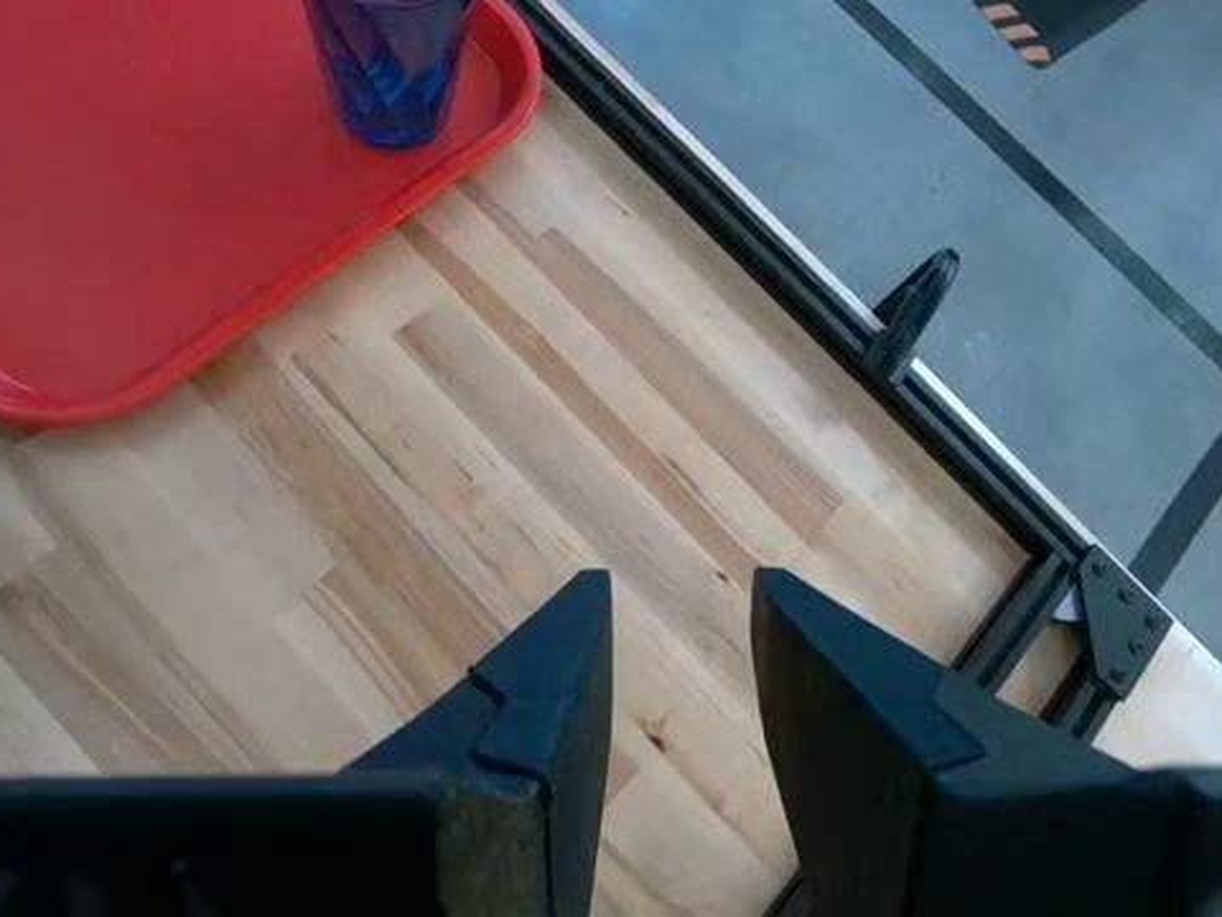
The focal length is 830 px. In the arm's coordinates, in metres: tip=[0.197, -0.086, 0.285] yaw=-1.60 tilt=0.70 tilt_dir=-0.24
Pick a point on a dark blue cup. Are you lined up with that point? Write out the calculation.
Dark blue cup: at (385, 39)
Spot straight below the gripper: (523, 700)
Gap right in the image: about -0.083 m
Gap up in the image: about 0.286 m
Image right, in the arm's axes = (cos(yaw), sin(yaw)) = (cos(-1.60), sin(-1.60)) = (-0.029, -1.000)
Image up, in the arm's axes = (-sin(yaw), cos(yaw)) = (1.000, -0.029)
Move = gap right * image right + gap up * image up = -0.083 * (-0.029, -1.000) + 0.286 * (1.000, -0.029) = (0.288, 0.075) m
New position = tip + move = (0.197, -0.086) + (0.288, 0.075) = (0.485, -0.011) m
Distance to move = sqrt(0.288^2 + 0.075^2) = 0.298 m
Lined up (within 0.02 m)? 0.298 >= 0.02, so no
